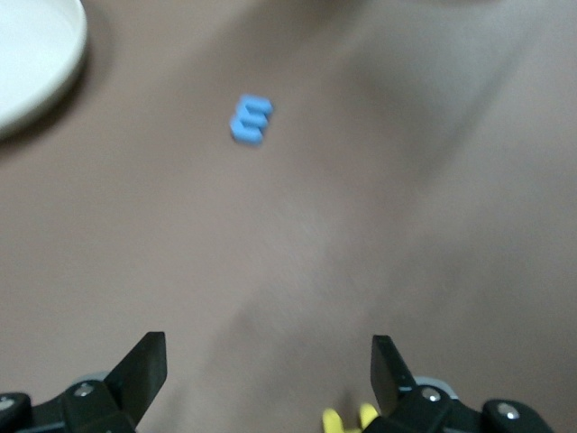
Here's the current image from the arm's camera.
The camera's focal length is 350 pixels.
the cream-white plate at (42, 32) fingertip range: 32.8 cm
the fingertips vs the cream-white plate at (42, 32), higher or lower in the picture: lower
